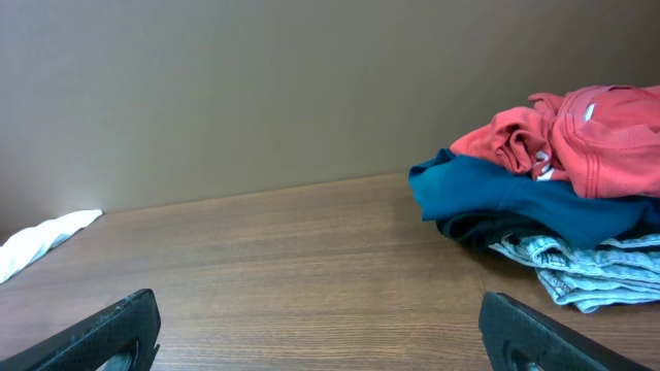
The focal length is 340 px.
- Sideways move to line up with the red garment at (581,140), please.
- 0.233 m right, more or less.
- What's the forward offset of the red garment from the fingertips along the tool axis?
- Approximately 0.225 m.
